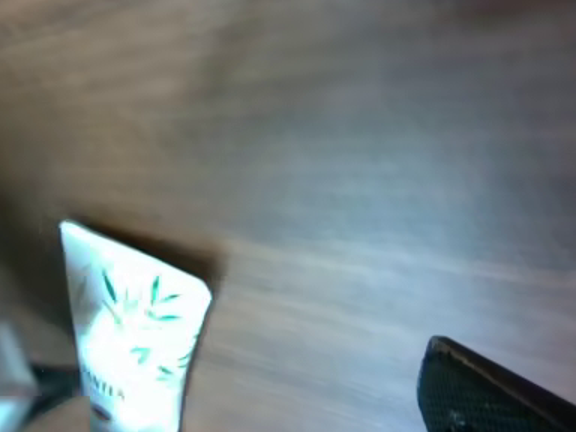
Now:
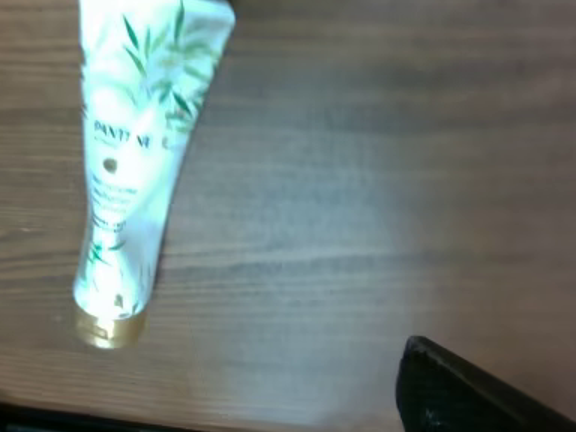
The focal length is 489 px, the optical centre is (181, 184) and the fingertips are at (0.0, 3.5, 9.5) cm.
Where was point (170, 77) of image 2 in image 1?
[148, 342]
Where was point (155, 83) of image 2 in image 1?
[133, 346]
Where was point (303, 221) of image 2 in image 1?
out of view
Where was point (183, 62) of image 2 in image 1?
[160, 330]
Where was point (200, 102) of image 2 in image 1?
[184, 363]
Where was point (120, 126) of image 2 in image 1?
[108, 382]
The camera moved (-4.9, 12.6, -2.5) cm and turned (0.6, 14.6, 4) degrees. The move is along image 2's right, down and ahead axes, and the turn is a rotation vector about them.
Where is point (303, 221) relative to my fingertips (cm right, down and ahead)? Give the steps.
Same point in image 1: out of view, so can't triangulate
Depth ≈ 28.3 cm
Right of the camera = (x - centre x) · depth / focal length = (303 - 181) · 28.3 / 489 = 7.1 cm
Down from the camera = (y - centre y) · depth / focal length = (221 - 184) · 28.3 / 489 = 2.1 cm
Offset = (right, down, depth) - fingertips = (7.1, 2.1, 28.3) - (0.0, 3.5, 9.5) = (7.1, -1.4, 18.8) cm
If I closed now, would that point be between the fingertips? no
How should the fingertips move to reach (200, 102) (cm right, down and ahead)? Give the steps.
Same point in image 1: (184, 363)
Lens distortion: small
With the camera's turn undone = (184, 363) rotated by (-0.6, -14.6, -4) degrees = (70, 378)
Parallax in y = 378 - 102 = 276 px
Pixels from centre = 378 - 184 = 194 px
Depth = (focal length · move down - pixels from centre · move ahead) / parallax = (489 · 12.6 - 194 · (-2.5)) / 276 = (6161.4 - (-485)) / 276 = 6646.4 / 276 = 24.1 cm
Right of the camera = (x - centre x) · depth / focal length = (200 - 181) · 24.1 / 489 = 0.9 cm
Down from the camera = (y - centre y) · depth / focal length = (102 - 184) · 24.1 / 489 = -4.0 cm
Offset = (right, down, depth) - fingertips = (0.9, -4.0, 24.1) - (0.0, 3.5, 9.5) = (0.9, -7.5, 14.6) cm
If I closed now, would that point be between the fingertips? no
